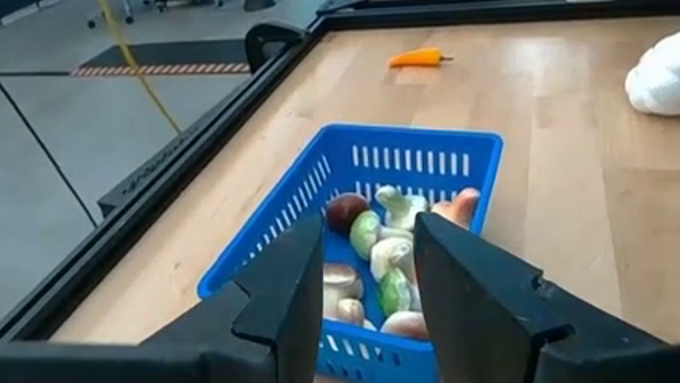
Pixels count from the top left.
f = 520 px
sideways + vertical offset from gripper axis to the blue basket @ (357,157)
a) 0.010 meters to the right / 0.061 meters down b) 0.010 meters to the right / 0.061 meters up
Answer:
a
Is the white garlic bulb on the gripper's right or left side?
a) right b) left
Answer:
a
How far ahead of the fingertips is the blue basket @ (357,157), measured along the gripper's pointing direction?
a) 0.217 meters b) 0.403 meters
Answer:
a
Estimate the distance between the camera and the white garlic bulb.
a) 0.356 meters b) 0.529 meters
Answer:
a
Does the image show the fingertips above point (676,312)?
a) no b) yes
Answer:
b
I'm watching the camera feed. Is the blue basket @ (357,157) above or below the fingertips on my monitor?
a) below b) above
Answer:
b
